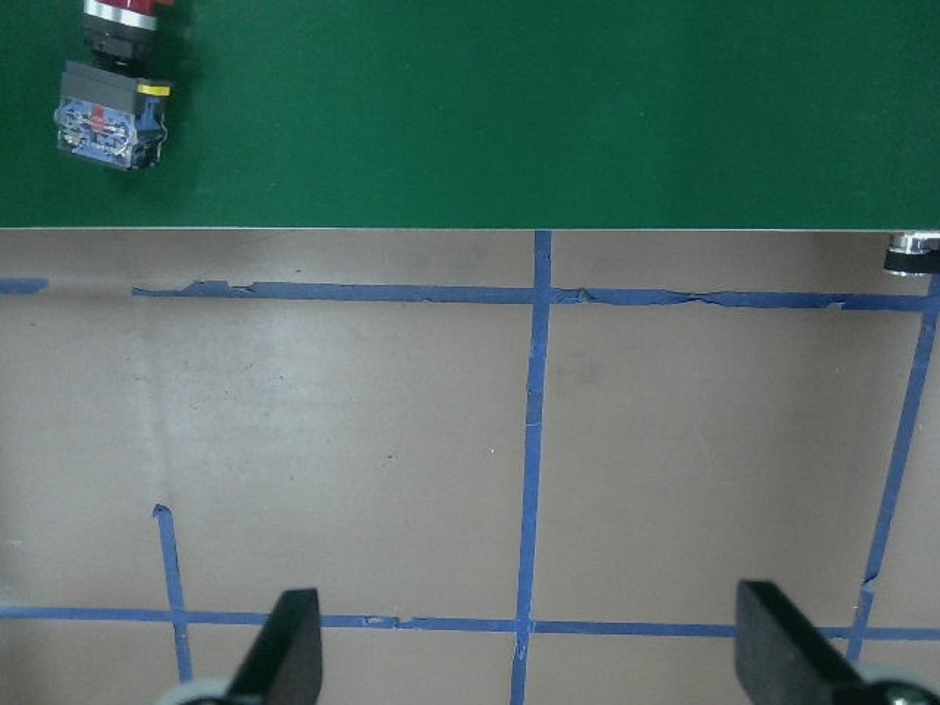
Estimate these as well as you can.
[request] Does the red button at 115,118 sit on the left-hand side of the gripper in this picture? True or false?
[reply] True.
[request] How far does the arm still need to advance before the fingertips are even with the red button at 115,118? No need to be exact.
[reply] 0.16 metres.
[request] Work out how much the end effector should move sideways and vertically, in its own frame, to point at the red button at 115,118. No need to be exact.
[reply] 0.17 metres to the left; 0.15 metres up.
